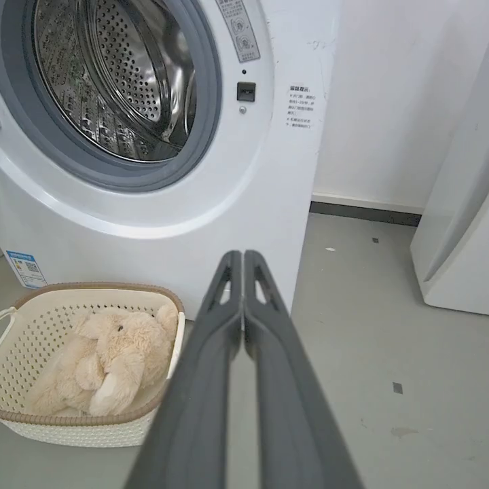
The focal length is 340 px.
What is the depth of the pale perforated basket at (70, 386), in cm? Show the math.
Physical size ≈ 25.6 cm
Edges: (65, 444), (81, 283)
Apparent size = √((81 − 65)² + (444 − 283)²) = 162 px
Depth = focal length × physical size / apparent size = 340 × 25.6 / 162 = 53.7 cm
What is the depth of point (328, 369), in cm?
64.5
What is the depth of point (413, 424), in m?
0.565
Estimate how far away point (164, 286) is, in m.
0.642
